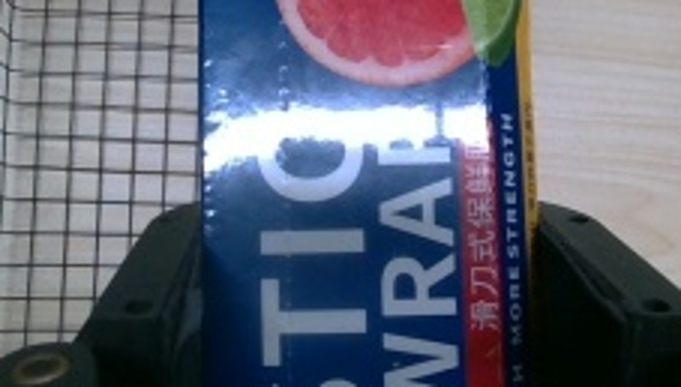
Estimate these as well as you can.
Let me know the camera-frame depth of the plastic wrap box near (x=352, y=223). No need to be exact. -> About 3 inches.
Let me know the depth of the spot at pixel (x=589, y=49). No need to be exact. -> About 12 inches.
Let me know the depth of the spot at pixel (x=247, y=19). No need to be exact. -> About 4 inches.
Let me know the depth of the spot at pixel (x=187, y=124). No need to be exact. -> About 11 inches.
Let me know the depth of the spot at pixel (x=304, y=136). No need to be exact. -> About 3 inches.
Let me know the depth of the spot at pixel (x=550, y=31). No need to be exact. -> About 12 inches.
